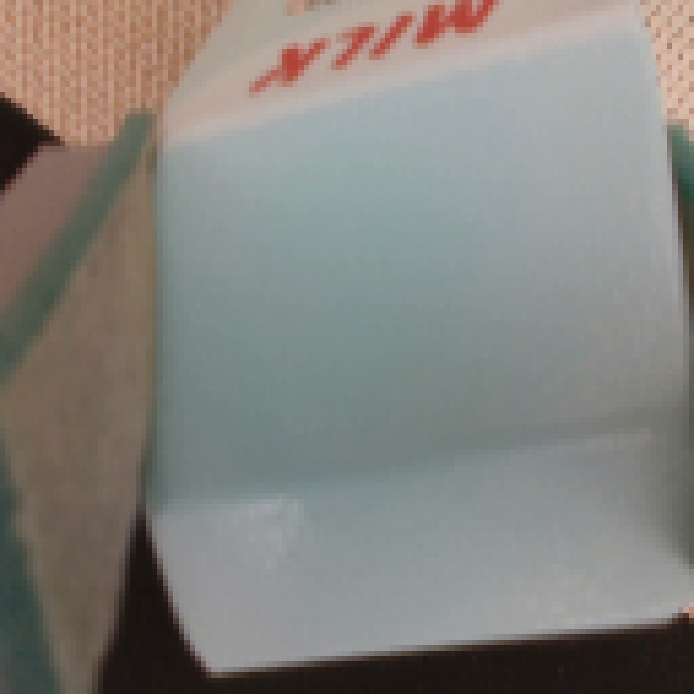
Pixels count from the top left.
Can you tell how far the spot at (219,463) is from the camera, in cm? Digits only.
7.8
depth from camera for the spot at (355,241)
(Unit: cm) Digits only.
7.8
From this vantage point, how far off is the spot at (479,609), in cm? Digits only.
8.0
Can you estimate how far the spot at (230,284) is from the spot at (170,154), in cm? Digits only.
1.5
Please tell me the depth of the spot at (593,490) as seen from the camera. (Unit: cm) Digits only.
7.2
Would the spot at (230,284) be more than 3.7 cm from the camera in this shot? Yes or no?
Yes.
